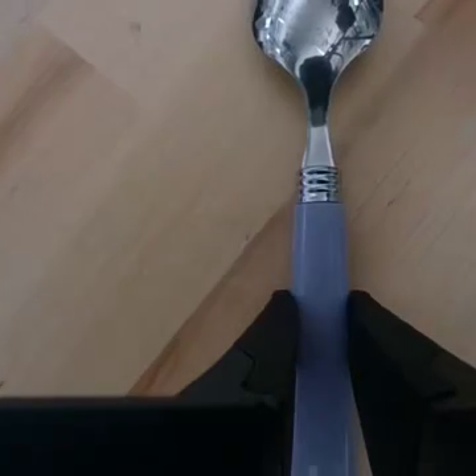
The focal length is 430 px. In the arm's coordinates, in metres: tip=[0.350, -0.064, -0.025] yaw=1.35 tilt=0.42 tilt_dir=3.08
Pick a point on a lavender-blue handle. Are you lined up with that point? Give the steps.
Lavender-blue handle: pixel (321, 455)
Spot straight below the gripper: (328, 316)
Gap right in the picture ≈ -0.001 m
Gap up in the picture ≈ -0.028 m
Picture right, in the arm's axes = (cos(yaw), sin(yaw)) = (cos(1.35), sin(1.35)) = (0.219, 0.976)
Picture up, in the arm's axes = (-sin(yaw), cos(yaw)) = (-0.976, 0.219)
Move = gap right × picture right + gap up × picture up = -0.001 × (0.219, 0.976) + (-0.028) × (-0.976, 0.219) = (0.027, -0.007) m
New position = tip + move = (0.350, -0.064) + (0.027, -0.007) = (0.377, -0.071) m
Distance to move = √(0.027² + (-0.007)²) = 0.028 m
Lined up (within 0.02 m)? 0.028 ≥ 0.02, so no
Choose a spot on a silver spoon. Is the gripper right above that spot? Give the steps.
Silver spoon: pixel (314, 33)
Spot straight below the gripper: (328, 316)
Gap right in the picture ≈ -0.003 m
Gap up in the picture ≈ 0.063 m
Picture right, in the arm's axes = (cos(yaw), sin(yaw)) = (cos(1.35), sin(1.35)) = (0.219, 0.976)
Picture up, in the arm's axes = (-sin(yaw), cos(yaw)) = (-0.976, 0.219)
Move = gap right × picture right + gap up × picture up = -0.003 × (0.219, 0.976) + 0.063 × (-0.976, 0.219) = (-0.062, 0.011) m
New position = tip + move = (0.350, -0.064) + (-0.062, 0.011) = (0.288, -0.053) m
Distance to move = √((-0.062)² + 0.011²) = 0.063 m
Lined up (within 0.02 m)? 0.063 ≥ 0.02, so no
